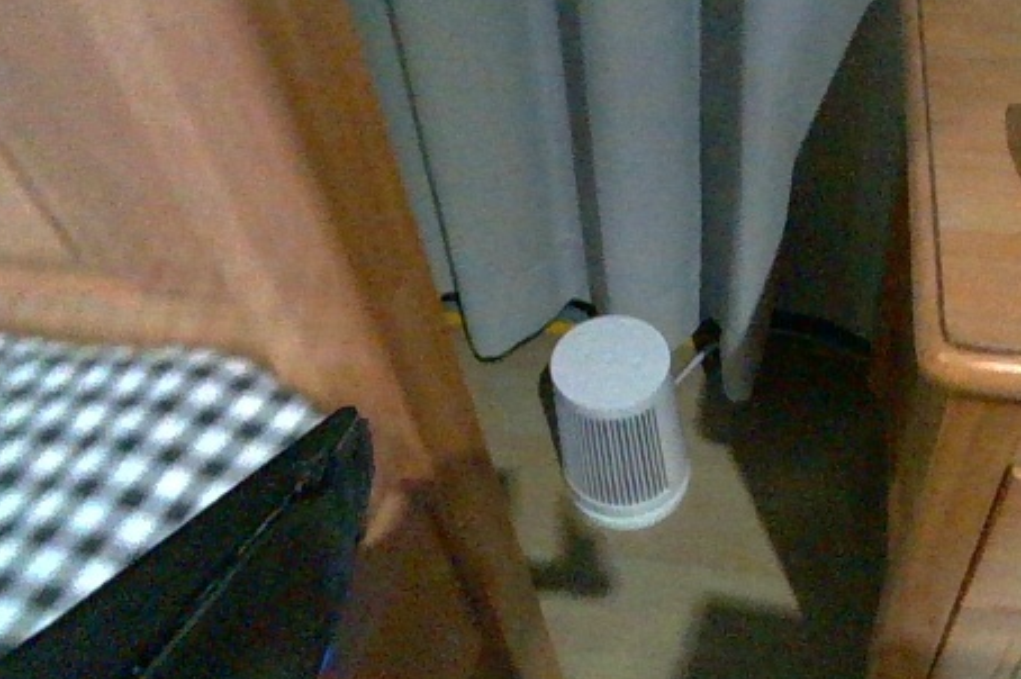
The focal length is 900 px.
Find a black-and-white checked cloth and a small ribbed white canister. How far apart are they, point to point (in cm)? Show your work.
Black-and-white checked cloth: at (64, 475), depth ≈ 38.2 cm
Small ribbed white canister: at (619, 417), depth ≈ 79.2 cm
Difference across the image ≈ 23.1 cm
Depth difference = 79.2 - 38.2 = 41.0 cm
Total distance = √(difference across the image² + depth difference²) = √(23.1² + 41.0²) = 47.1 cm
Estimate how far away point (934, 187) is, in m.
0.472
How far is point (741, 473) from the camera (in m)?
0.921
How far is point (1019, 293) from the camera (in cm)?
41.3
